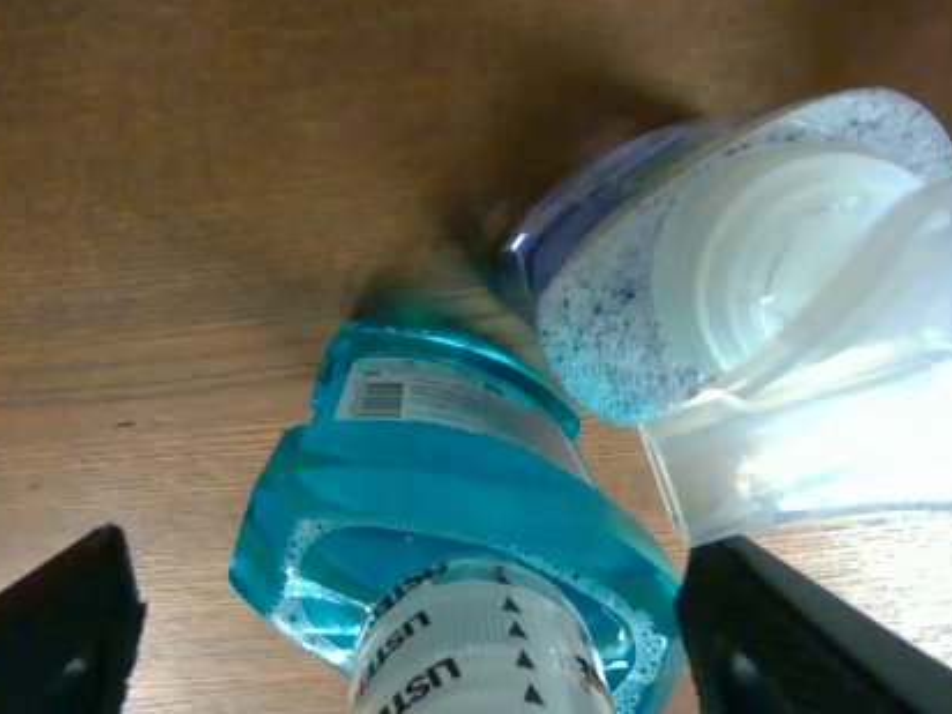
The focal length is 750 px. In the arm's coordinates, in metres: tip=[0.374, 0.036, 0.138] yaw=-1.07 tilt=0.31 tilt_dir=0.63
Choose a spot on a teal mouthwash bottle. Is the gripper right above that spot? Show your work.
Teal mouthwash bottle: at (514, 555)
Where the gripper would land: (417, 478)
Gap right in the image ≈ 0.016 m
Gap up in the image ≈ -0.010 m
Image right, in the arm's axes = (cos(yaw), sin(yaw)) = (cos(-1.07), sin(-1.07)) = (0.480, -0.877)
Image up, in the arm's axes = (-sin(yaw), cos(yaw)) = (0.877, 0.480)
Move = gap right · image right + gap up · image up = 0.016 · (0.480, -0.877) + (-0.010) · (0.877, 0.480) = (-0.001, -0.019) m
New position = tip + move = (0.374, 0.036) + (-0.001, -0.019) = (0.373, 0.017) m
Length of the move = √((-0.001)² + (-0.019)²) = 0.019 m
Lined up (within 0.02 m)? 0.019 < 0.02, so yes
